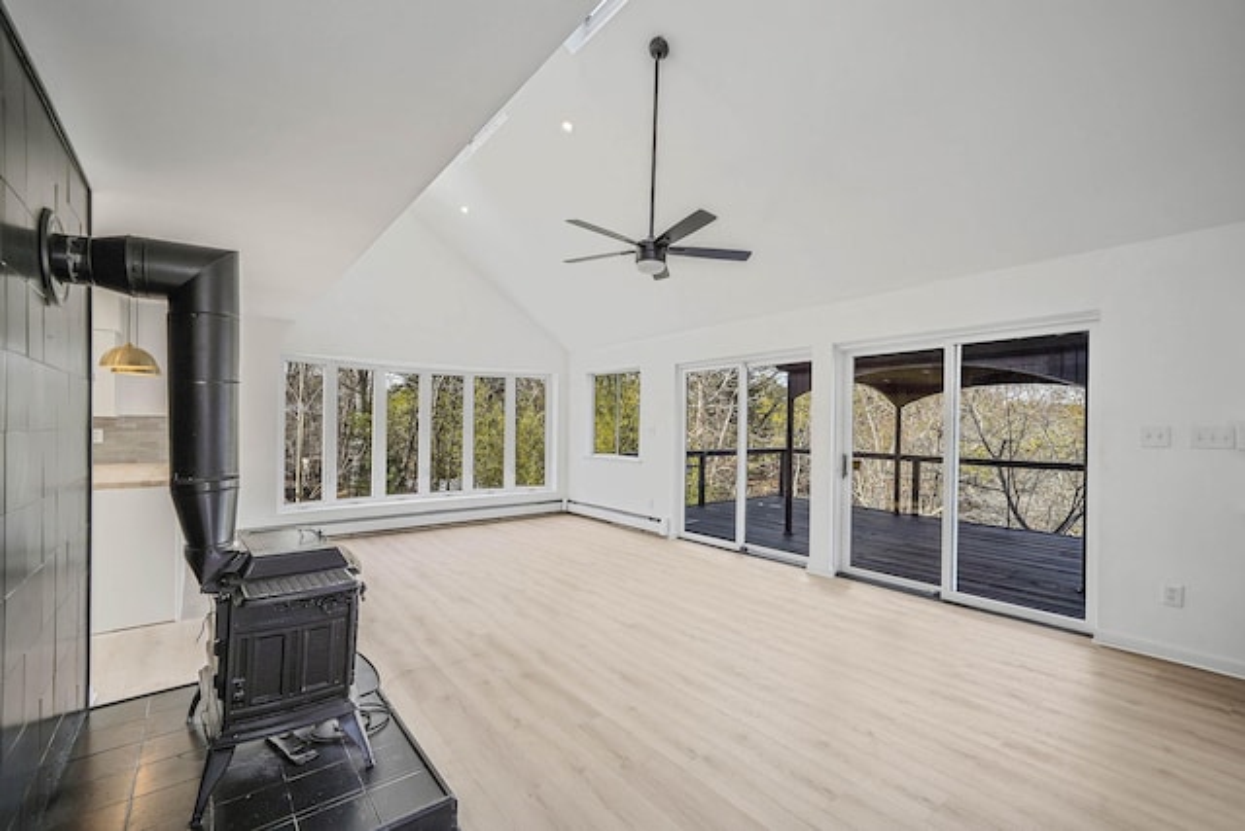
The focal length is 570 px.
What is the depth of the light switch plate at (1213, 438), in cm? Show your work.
Edge pixels: (1189, 437), (1237, 438)
Actual size ≈ 25.7 cm
Size in the image = √((1237 - 1189)² + (438 - 437)²) = 48 px
Depth = focal length × actual size / size in the image = 570 × 25.7 / 48 = 305.2 cm
